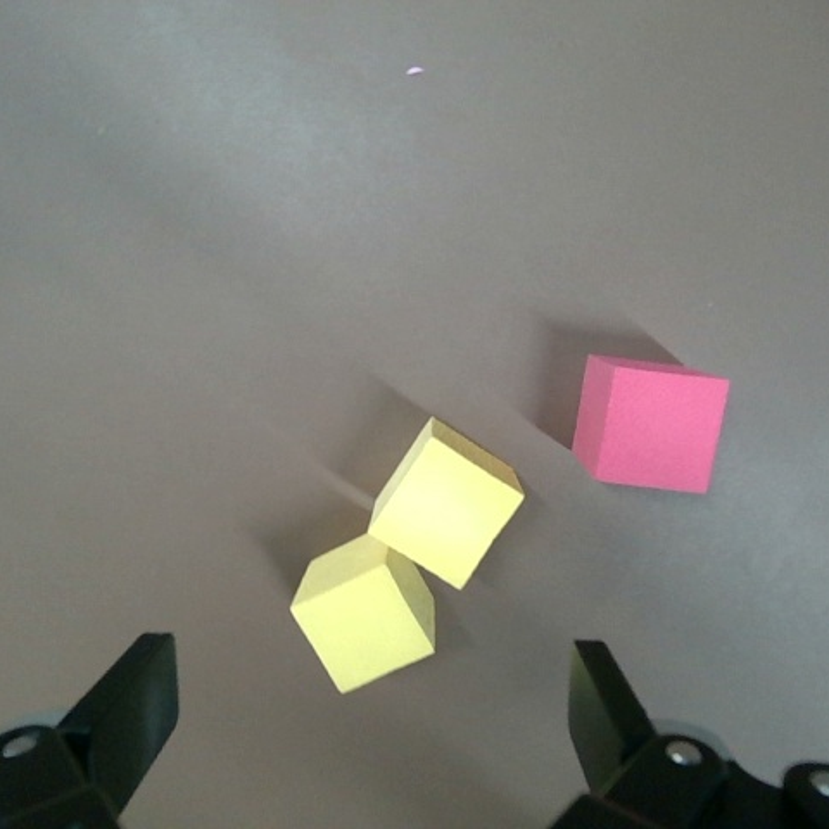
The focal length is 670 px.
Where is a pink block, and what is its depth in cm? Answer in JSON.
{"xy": [650, 415], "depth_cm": 34.2}
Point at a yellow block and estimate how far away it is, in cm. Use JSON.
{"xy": [363, 605], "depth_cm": 36.4}
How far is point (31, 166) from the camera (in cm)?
38.6
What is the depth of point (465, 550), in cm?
36.0
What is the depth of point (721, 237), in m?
0.383
